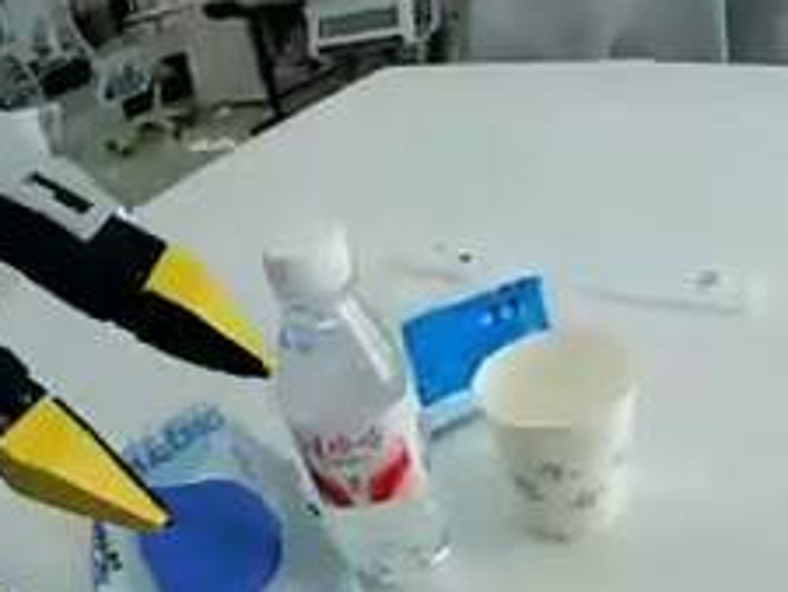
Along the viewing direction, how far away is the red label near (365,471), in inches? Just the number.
12.0
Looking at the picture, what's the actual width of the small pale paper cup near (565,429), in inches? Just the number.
2.7
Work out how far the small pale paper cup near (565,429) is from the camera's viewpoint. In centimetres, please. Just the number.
30.8
